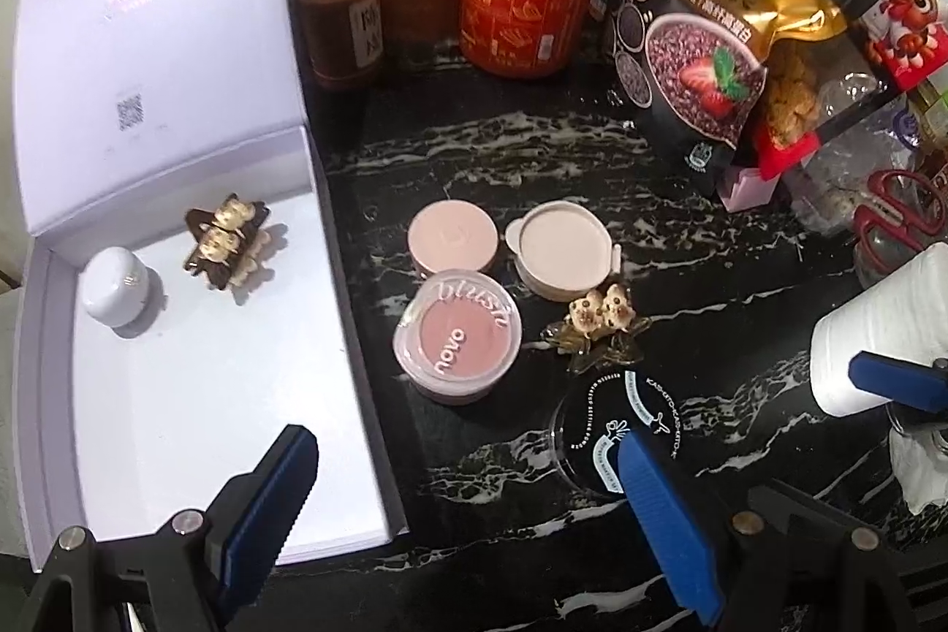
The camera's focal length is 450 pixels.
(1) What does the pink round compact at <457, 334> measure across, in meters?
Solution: About 0.051 m
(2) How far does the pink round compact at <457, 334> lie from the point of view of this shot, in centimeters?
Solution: About 19.1 cm
